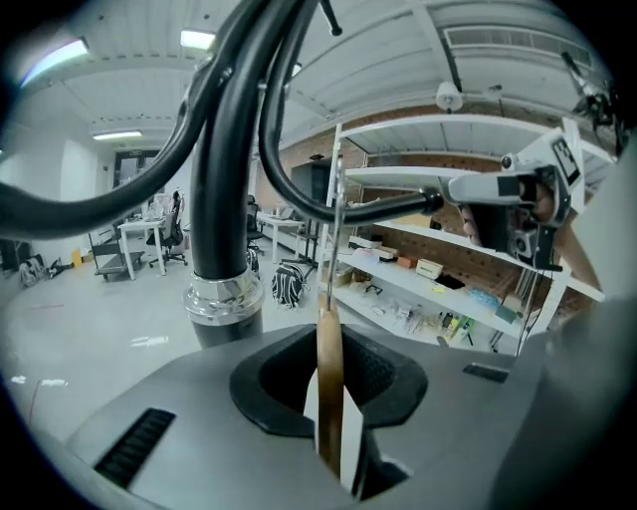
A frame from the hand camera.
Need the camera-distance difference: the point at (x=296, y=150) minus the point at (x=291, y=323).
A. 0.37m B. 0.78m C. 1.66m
C. 1.66m
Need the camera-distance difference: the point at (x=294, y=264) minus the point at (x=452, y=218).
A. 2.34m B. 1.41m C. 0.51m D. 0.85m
B. 1.41m
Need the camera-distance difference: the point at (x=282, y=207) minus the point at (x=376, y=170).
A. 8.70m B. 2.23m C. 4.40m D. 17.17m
B. 2.23m
